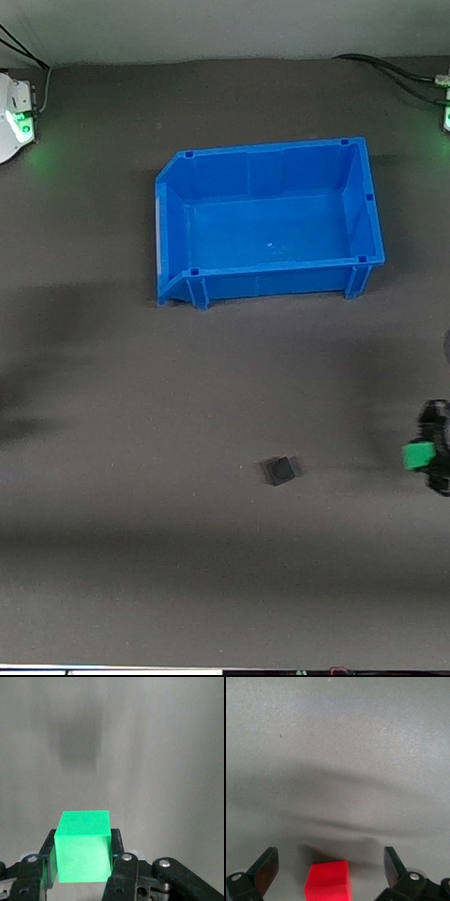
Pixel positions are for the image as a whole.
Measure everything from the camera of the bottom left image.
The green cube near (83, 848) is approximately 3.5 centimetres in width.
